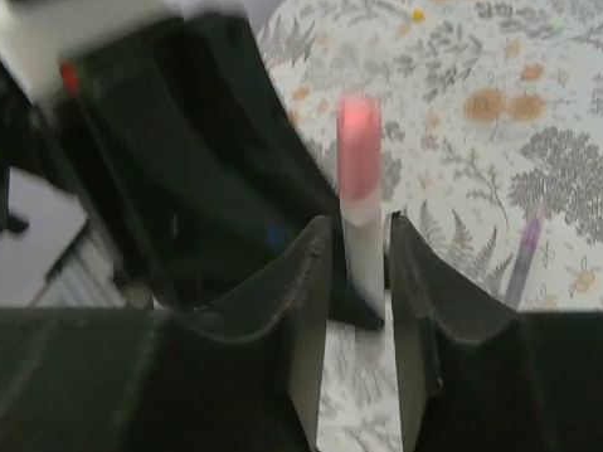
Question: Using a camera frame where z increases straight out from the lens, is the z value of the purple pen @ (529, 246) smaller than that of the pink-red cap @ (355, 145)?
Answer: no

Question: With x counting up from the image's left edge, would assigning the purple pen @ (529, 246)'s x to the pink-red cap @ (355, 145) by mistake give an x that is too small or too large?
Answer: too large

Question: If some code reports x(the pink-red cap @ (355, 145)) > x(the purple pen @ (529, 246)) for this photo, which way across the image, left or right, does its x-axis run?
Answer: left

